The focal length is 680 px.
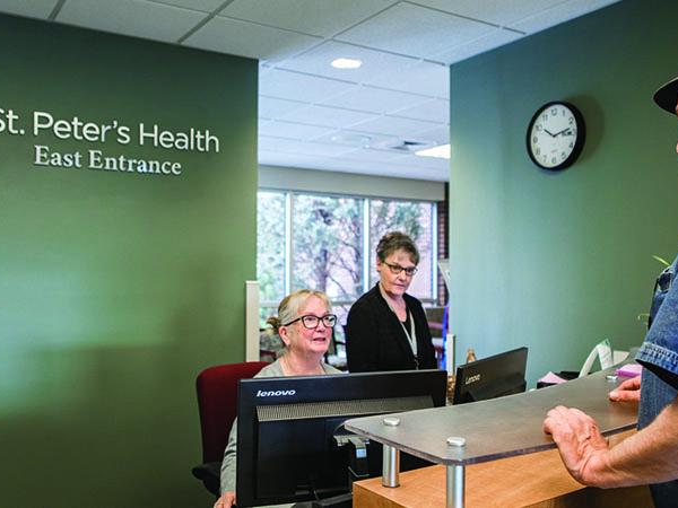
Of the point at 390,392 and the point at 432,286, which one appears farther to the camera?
the point at 432,286

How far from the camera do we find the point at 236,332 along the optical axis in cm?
393

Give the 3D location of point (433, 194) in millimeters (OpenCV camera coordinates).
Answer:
(1374, -863, 9820)

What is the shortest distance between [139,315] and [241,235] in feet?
2.40

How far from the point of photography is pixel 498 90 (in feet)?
12.4

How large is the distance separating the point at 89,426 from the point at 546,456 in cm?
283

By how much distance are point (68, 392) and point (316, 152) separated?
4.47 m

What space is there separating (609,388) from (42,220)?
2882 millimetres

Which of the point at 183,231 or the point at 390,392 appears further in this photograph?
the point at 183,231

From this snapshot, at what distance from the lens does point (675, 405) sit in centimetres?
85

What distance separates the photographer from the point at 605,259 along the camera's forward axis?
3.20 m

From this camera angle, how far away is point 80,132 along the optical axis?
349 cm

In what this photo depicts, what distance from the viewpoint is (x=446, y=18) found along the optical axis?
3301mm

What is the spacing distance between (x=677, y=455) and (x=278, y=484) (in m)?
0.89

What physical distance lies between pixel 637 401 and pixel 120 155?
9.87ft

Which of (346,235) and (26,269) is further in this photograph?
(346,235)

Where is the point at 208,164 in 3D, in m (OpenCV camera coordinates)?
(-0.74, -0.51, 3.87)

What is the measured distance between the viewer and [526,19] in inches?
131

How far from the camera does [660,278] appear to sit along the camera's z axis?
1.03 m

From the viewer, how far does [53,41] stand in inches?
135

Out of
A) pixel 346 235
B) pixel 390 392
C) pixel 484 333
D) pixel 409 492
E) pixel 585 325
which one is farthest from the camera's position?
pixel 346 235

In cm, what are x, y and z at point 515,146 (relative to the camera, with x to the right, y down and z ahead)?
(97, -59, 370)

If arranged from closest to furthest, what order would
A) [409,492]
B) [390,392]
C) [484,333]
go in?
[409,492]
[390,392]
[484,333]
